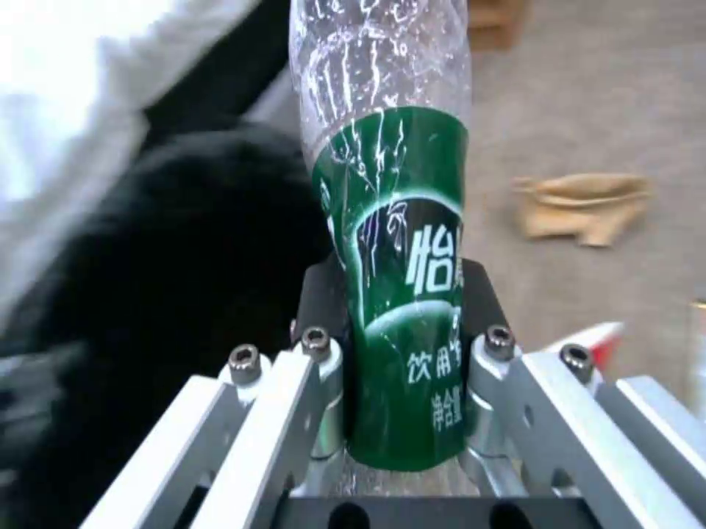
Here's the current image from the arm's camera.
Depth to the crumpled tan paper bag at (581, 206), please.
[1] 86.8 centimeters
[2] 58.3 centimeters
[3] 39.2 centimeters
2
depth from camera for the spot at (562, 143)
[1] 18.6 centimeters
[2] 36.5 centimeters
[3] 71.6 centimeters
3
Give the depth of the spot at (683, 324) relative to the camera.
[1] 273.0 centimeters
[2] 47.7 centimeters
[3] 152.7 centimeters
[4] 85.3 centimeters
2
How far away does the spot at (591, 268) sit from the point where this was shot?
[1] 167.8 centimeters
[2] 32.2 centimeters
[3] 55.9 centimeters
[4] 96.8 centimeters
3
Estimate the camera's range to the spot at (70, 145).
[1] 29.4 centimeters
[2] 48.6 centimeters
2
